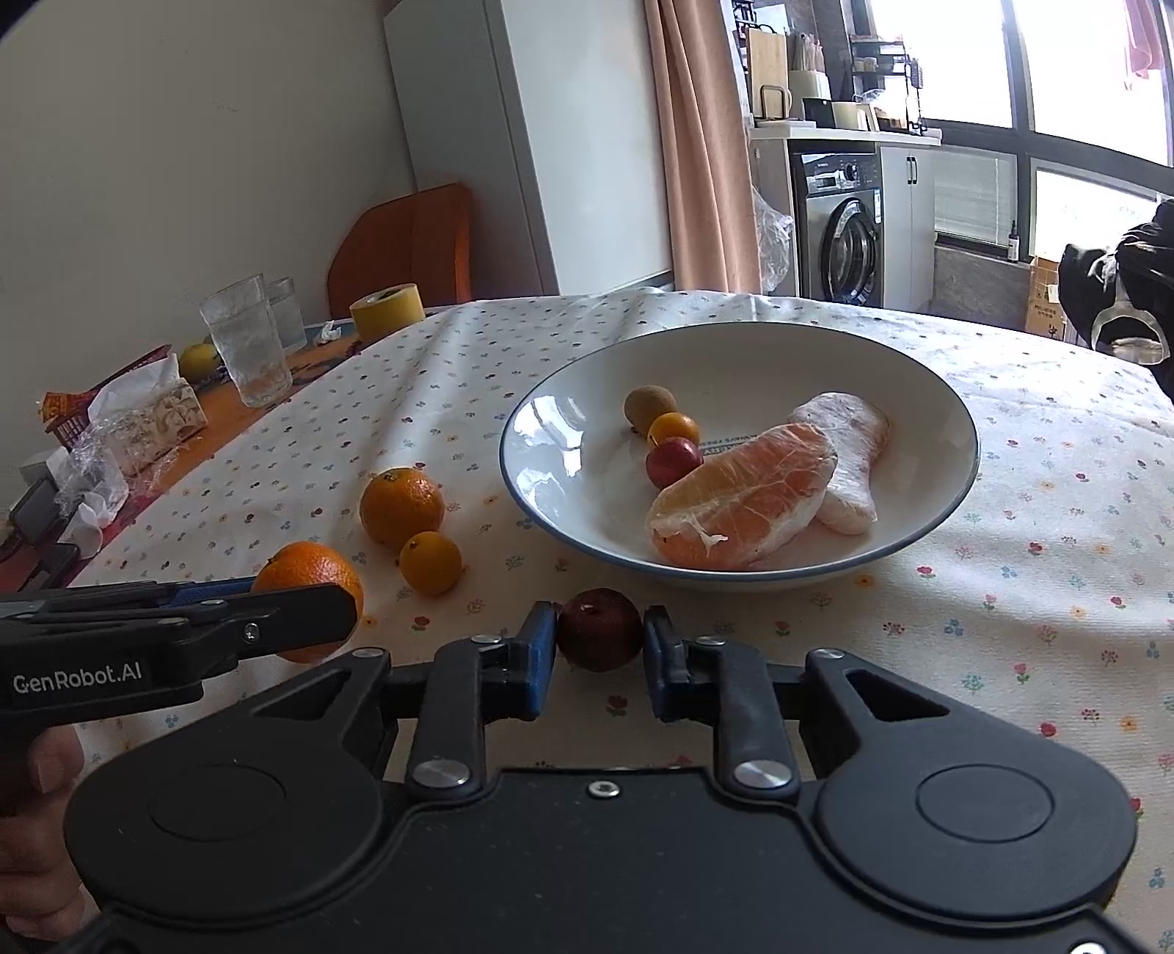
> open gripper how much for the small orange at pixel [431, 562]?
26 mm
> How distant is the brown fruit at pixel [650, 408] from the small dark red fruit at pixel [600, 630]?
161 mm
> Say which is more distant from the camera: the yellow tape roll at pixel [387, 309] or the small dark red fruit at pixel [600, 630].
the yellow tape roll
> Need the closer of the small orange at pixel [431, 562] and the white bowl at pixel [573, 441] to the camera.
the small orange
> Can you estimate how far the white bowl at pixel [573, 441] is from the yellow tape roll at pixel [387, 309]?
375 mm
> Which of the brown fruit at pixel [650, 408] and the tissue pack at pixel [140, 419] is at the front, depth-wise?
the brown fruit
